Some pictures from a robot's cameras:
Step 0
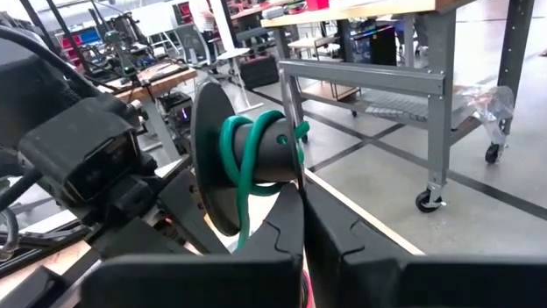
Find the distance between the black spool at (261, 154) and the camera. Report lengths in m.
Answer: That's 0.12 metres.
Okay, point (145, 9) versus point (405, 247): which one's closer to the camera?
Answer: Point (405, 247) is closest.
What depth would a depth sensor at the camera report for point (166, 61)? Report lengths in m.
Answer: It's roughly 2.75 metres from the lens.
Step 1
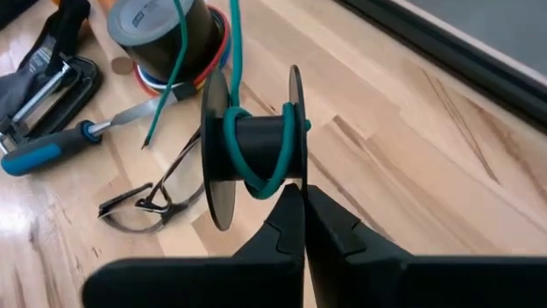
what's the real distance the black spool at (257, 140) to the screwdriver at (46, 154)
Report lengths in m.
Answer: It's about 0.34 metres.
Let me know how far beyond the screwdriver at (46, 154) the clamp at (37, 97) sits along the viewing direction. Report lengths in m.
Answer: Depth difference is 0.07 metres.
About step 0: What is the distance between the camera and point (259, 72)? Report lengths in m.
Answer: That's 4.35 metres.
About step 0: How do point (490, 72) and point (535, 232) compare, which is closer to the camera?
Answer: It's point (535, 232).
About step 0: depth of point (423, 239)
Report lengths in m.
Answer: Somewhere near 1.36 metres.
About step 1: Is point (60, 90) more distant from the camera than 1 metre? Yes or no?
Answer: No.
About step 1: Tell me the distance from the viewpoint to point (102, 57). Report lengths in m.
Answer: Point (102, 57) sits about 0.41 metres away.
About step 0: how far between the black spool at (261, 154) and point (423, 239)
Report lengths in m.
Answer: Around 1.49 metres.
